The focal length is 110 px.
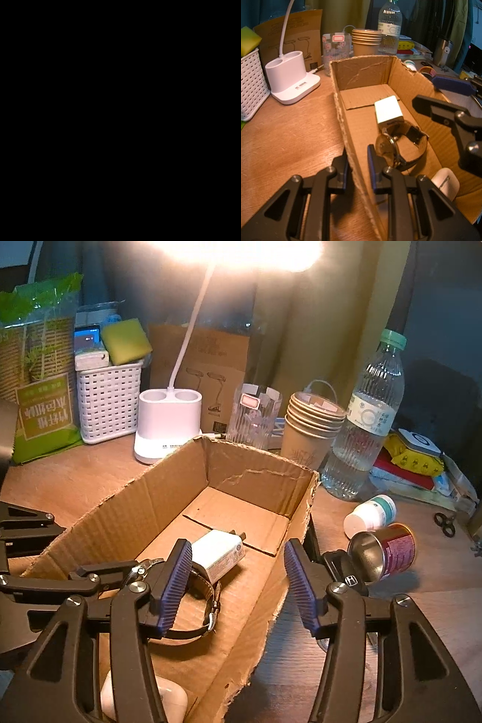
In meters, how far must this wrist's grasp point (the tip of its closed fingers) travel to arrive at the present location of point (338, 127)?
0.05

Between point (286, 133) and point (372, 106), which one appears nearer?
point (286, 133)

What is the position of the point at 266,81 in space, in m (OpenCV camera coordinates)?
(-0.212, -0.089, 0.178)

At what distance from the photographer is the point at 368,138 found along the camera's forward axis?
0.15 m

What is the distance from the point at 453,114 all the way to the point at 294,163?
0.562 feet

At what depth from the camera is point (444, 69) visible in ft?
1.37

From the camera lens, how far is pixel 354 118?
6.79 inches

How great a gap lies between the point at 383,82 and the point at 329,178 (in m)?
0.21

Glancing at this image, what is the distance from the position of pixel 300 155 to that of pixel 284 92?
0.452ft

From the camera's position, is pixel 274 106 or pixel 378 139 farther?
pixel 274 106

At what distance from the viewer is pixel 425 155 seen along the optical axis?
13.6cm

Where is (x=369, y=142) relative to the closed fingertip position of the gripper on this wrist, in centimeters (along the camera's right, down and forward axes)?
(1.6, -0.5, 1.6)

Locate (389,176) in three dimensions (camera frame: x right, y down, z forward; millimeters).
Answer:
(20, 39, 71)

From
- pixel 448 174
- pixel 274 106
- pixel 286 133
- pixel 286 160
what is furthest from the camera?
pixel 274 106

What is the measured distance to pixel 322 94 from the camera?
0.673 feet

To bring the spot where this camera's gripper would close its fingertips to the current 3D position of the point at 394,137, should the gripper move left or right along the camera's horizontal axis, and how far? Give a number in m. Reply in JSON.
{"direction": "right", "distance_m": 0.051}

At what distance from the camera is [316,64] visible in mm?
259

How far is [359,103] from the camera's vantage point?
0.19m

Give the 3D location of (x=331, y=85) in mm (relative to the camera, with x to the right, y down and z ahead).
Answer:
(-63, -75, 228)

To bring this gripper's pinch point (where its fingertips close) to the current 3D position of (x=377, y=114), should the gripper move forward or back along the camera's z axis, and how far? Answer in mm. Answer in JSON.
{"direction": "forward", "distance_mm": 22}

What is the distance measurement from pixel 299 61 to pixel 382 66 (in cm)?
17.1

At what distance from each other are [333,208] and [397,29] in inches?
14.42

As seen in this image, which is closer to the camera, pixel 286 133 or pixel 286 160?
pixel 286 160

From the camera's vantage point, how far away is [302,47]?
0.20 metres

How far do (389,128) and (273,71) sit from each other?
0.728 ft

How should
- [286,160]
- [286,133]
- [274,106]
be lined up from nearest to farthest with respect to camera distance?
[286,160], [286,133], [274,106]

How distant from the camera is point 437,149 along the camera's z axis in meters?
0.13
